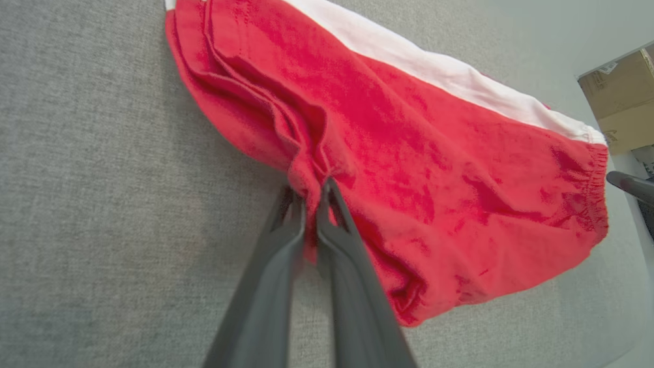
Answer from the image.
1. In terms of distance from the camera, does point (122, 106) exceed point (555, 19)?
no
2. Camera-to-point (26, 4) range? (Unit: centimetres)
10.2
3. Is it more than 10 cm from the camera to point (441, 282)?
yes
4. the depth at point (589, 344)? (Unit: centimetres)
32.2
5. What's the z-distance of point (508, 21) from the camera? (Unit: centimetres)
40.0
